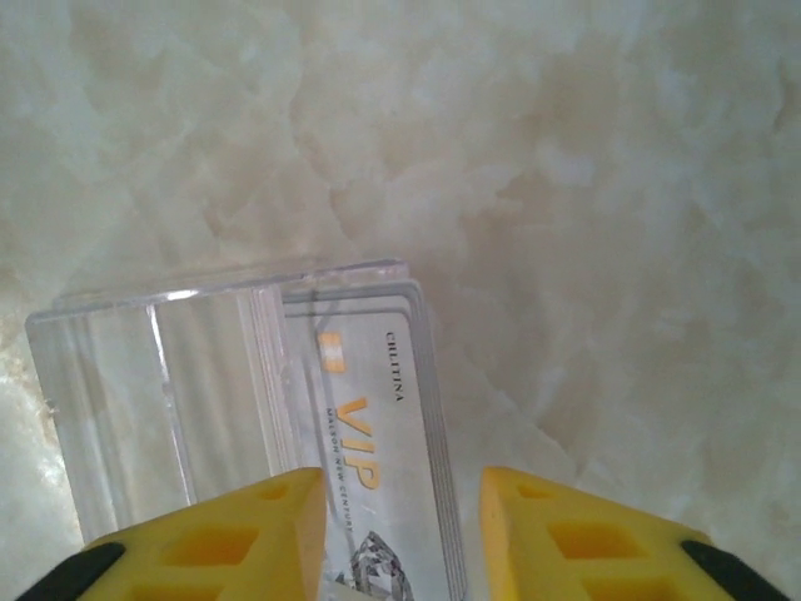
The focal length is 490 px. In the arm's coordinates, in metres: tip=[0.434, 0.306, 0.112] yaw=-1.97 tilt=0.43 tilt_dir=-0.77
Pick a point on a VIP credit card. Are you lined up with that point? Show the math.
VIP credit card: at (376, 425)
Going straight down, the gripper lands at: (379, 433)
Gap right in the image ≈ -0.001 m
Gap up in the image ≈ 0.002 m
Image right, in the arm's axes = (cos(yaw), sin(yaw)) = (cos(-1.97), sin(-1.97)) = (-0.389, -0.921)
Image up, in the arm's axes = (-sin(yaw), cos(yaw)) = (0.921, -0.389)
Move = gap right * image right + gap up * image up = -0.001 * (-0.389, -0.921) + 0.002 * (0.921, -0.389) = (0.002, 0.000) m
New position = tip + move = (0.434, 0.306) + (0.002, 0.000) = (0.436, 0.306) m
Distance to move = sqrt(0.002^2 + 0.000^2) = 0.002 m
Lined up (within 0.02 m)? 0.002 < 0.02, so yes
